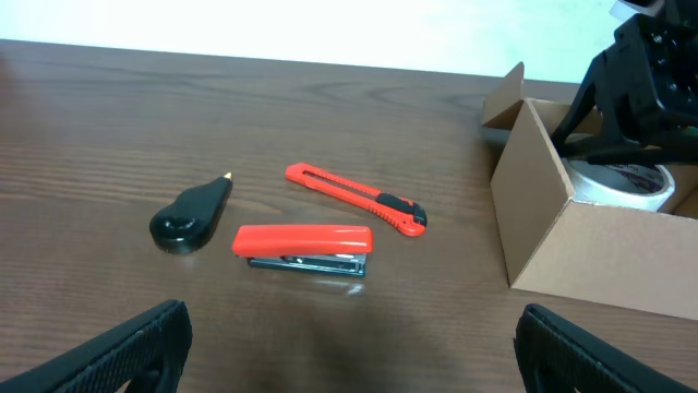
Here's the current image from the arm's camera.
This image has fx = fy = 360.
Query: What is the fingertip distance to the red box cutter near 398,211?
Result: Roughly 9.0in.
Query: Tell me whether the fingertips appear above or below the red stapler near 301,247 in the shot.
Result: Below.
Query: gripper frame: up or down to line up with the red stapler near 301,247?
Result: Down.
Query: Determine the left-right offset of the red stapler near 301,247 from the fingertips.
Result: Left 1.4in.
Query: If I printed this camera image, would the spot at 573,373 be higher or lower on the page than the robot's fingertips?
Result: Lower.
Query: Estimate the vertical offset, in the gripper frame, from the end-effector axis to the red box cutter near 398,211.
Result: Down 3.1in.
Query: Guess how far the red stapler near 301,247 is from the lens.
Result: Roughly 10.1in.
